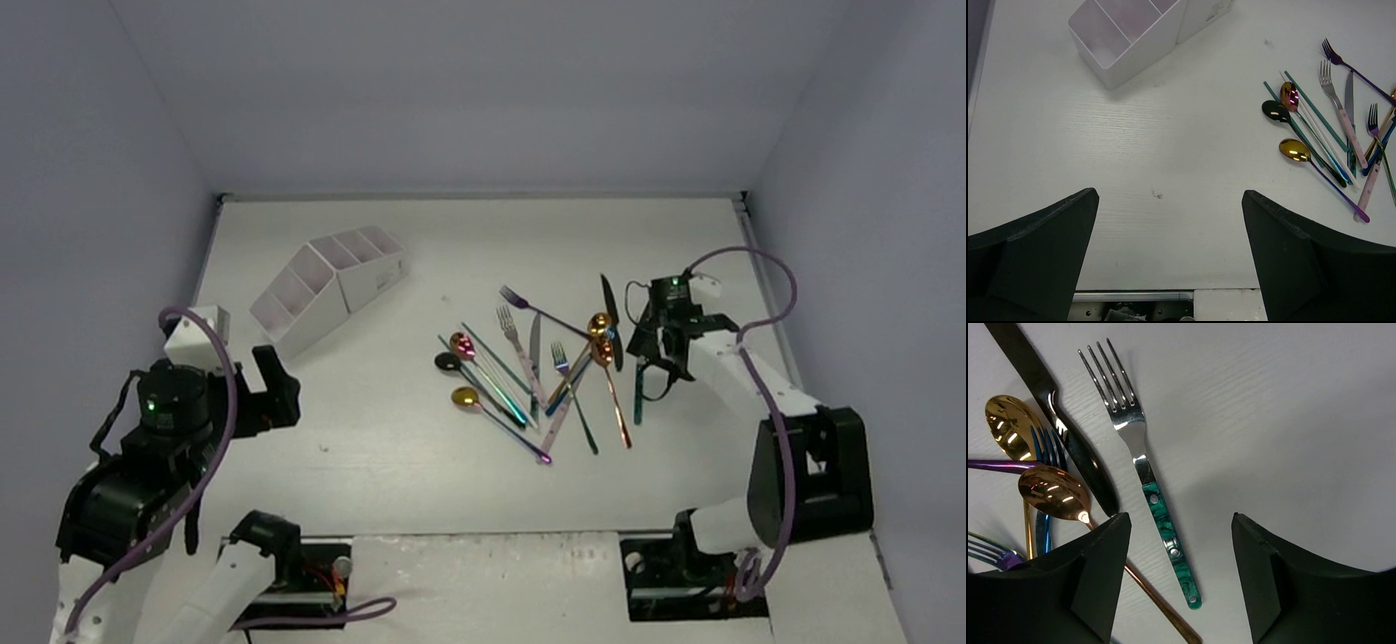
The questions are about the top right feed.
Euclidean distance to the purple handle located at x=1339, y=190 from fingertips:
0.420 m
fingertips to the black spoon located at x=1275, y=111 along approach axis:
0.278 m
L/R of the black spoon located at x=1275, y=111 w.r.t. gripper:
right
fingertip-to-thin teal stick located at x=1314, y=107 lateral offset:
right 0.253 m
